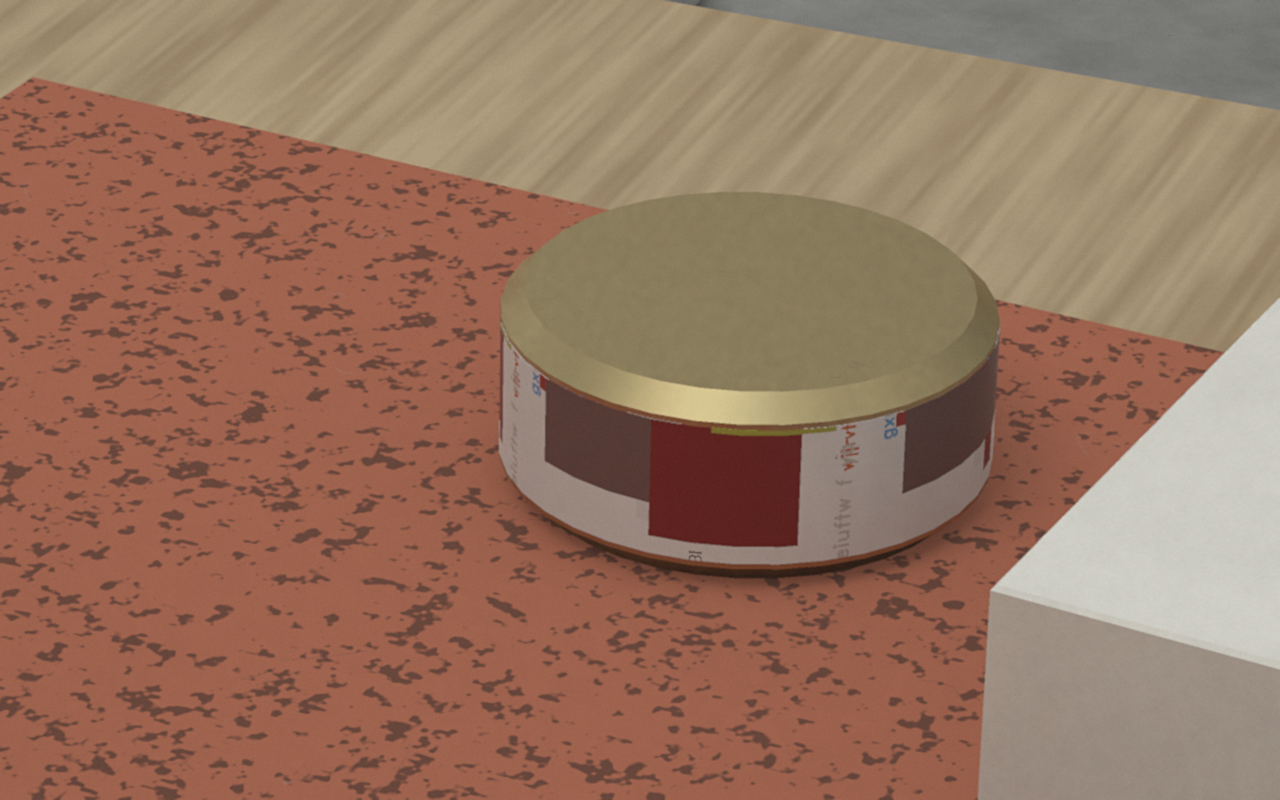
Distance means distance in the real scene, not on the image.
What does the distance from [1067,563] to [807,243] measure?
139 mm

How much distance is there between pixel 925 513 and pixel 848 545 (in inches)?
0.62

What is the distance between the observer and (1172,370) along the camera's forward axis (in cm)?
96.8

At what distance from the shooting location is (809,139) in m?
1.057

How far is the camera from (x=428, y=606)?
885 millimetres

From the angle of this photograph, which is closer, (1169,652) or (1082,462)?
(1169,652)

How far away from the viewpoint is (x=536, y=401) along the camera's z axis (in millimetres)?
899

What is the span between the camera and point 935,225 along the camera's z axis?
102.3 cm

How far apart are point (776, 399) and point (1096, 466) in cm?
8.0

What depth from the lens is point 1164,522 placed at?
2.683 feet

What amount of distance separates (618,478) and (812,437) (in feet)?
0.111

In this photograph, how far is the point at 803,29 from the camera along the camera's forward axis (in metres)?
1.105

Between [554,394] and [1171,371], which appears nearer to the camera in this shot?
[554,394]

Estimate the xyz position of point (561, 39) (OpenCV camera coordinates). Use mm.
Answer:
(-16, -74, 1098)

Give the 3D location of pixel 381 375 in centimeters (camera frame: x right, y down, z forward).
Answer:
(-4.6, -0.4, 95.9)

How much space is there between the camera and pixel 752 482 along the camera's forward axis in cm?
88.3

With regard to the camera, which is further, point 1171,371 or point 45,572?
point 1171,371
